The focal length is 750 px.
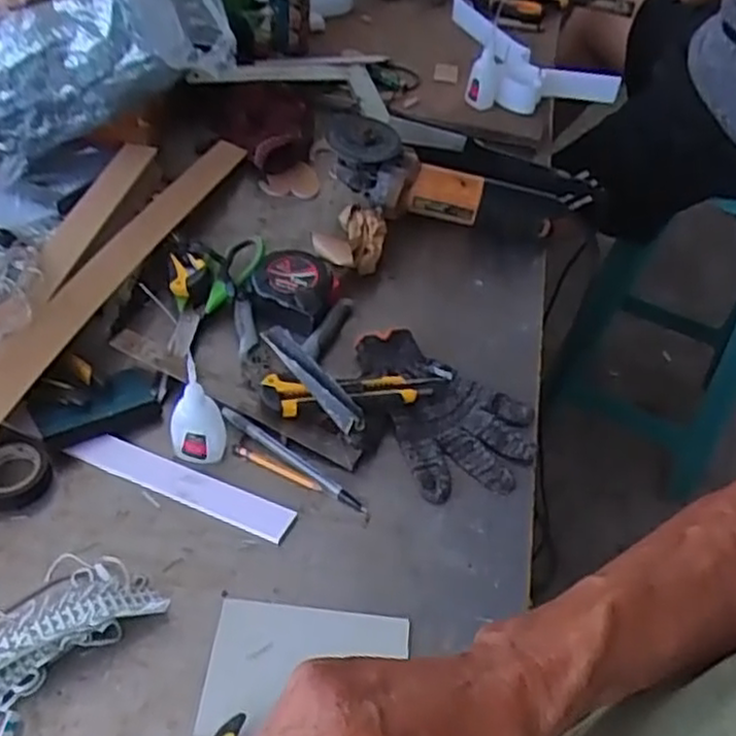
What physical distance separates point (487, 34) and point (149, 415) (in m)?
0.868

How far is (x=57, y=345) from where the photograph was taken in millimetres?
663

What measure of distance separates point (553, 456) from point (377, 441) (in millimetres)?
925

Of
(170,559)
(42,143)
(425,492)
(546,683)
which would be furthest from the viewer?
(42,143)

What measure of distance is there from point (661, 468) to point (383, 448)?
3.523 feet

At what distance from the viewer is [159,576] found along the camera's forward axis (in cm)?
56.2

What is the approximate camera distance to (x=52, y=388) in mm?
647

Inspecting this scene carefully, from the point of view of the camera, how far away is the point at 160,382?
69.4cm

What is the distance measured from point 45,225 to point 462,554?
565mm

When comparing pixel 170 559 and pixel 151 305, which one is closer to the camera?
pixel 170 559

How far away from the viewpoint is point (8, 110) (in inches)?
31.60

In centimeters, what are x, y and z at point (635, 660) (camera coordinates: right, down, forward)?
(11.2, 12.2, 31.3)

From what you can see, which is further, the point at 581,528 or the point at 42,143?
the point at 581,528

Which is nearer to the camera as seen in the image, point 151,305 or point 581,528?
point 151,305

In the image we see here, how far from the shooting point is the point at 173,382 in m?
0.686

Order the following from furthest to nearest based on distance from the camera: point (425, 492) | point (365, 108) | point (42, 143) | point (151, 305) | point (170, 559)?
point (365, 108) > point (42, 143) > point (151, 305) > point (425, 492) > point (170, 559)

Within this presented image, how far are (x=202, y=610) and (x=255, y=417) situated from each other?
0.566ft

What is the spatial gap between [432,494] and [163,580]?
225 millimetres

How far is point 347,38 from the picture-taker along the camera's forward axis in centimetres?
112.4

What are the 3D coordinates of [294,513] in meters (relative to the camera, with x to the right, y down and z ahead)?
(-0.060, 0.118, 0.606)

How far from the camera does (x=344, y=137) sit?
33.04 inches

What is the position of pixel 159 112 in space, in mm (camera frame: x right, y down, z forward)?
(-263, -321, 943)

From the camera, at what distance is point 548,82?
3.521 ft
